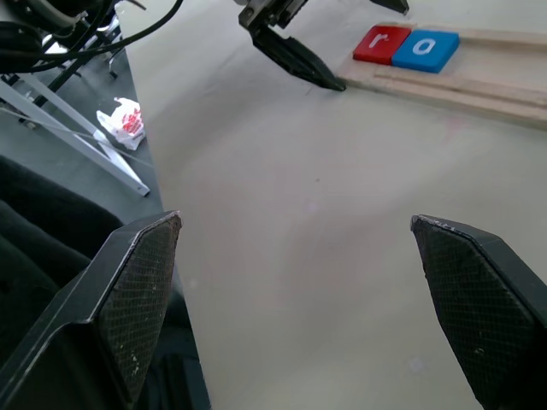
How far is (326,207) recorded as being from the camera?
0.642 feet

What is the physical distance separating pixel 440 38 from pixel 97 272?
234 millimetres

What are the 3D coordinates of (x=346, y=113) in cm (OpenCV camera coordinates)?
(5.2, -6.2, 22.9)

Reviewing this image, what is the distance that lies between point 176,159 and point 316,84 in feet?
0.44

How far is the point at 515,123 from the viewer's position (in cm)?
16.9

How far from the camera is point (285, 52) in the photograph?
0.24m

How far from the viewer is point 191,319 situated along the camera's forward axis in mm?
203

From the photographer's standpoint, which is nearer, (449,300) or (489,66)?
(449,300)

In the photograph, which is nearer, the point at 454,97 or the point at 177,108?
the point at 454,97

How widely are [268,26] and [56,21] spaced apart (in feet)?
0.56

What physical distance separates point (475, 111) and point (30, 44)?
0.32 m

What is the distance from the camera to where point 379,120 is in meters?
0.21

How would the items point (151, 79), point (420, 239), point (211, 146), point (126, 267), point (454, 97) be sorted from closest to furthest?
1. point (126, 267)
2. point (420, 239)
3. point (454, 97)
4. point (211, 146)
5. point (151, 79)

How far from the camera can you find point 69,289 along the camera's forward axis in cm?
6.2

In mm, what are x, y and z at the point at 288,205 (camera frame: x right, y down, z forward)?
(12, 0, 210)

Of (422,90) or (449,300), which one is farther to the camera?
(422,90)

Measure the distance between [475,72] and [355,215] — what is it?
111 millimetres

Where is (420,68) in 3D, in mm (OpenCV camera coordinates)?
(94, -86, 210)

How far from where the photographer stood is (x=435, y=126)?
0.19m

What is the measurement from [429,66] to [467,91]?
3.0 centimetres

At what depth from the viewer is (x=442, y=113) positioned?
19.3cm

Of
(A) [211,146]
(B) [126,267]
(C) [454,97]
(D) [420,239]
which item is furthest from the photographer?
(A) [211,146]

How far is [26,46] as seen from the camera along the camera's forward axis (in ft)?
0.86
